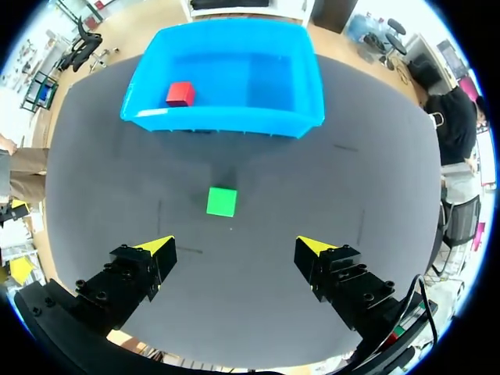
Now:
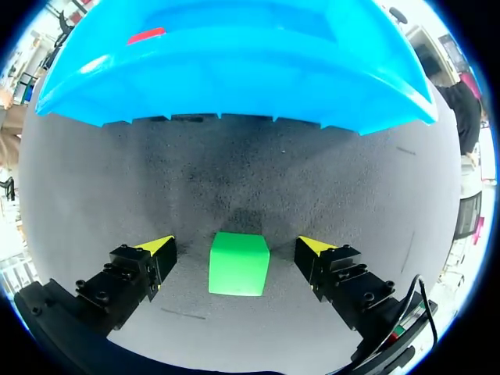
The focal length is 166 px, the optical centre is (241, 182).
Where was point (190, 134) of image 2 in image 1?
[204, 140]
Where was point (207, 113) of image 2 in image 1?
[213, 130]
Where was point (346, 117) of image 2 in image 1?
[280, 130]
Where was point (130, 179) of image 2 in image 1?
[169, 161]
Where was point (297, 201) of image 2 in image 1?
[256, 174]
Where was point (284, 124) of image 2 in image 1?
[251, 135]
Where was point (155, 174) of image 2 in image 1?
[185, 159]
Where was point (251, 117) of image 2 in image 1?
[234, 132]
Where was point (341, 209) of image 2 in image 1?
[284, 181]
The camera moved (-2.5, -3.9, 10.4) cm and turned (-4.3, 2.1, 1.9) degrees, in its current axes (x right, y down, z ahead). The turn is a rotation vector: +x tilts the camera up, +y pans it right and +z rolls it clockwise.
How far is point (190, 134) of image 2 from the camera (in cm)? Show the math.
In image 1: (204, 140)
Lens distortion: small
Without the rotation = (204, 140) rotated by (4.3, -2.1, -1.9) degrees = (195, 127)
Shift in y = 127 - 134 = -7 px, too small to triangulate
Depth by eye ≈ 10.2 cm
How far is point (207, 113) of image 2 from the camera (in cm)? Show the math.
In image 1: (213, 130)
Lens distortion: too large to triangulate
Depth by eye ≈ 10.0 cm
